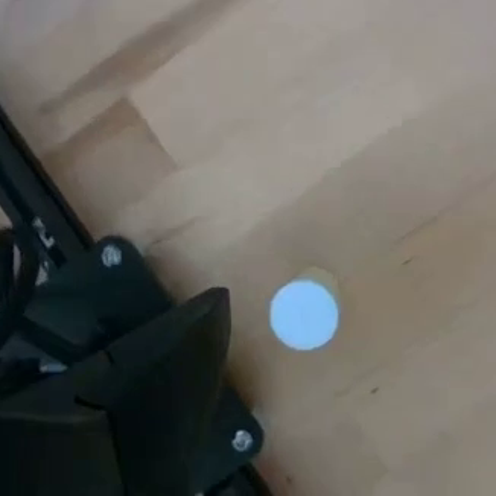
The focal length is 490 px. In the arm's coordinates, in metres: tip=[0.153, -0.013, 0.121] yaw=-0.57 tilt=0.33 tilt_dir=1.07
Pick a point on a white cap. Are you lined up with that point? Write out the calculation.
White cap: at (305, 308)
Spot straight below the gripper: (349, 261)
Error right in the image ~ -0.019 m
Error up in the image ~ -0.013 m
Image right, in the arm's axes = (cos(yaw), sin(yaw)) = (cos(-0.57), sin(-0.57)) = (0.842, -0.540)
Image up, in the arm's axes = (-sin(yaw), cos(yaw)) = (0.540, 0.842)
Move = error right * image right + error up * image up = -0.019 * (0.842, -0.540) + (-0.013) * (0.540, 0.842) = (-0.023, -0.001) m
Goal = tip + move = (0.153, -0.013) + (-0.023, -0.001) = (0.130, -0.014) m
Length of the move = sqrt((-0.023)**2 + (-0.001)**2) = 0.023 m
Lined up (within 0.02 m)? 0.023 >= 0.02, so no
